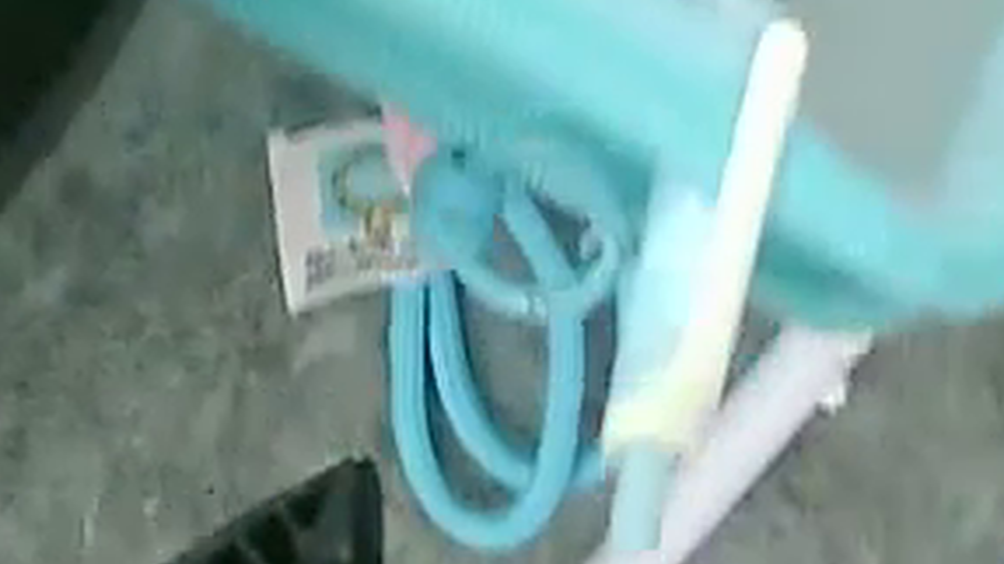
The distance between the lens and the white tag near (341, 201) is 25.5 cm.
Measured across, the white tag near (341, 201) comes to 2.1 cm.
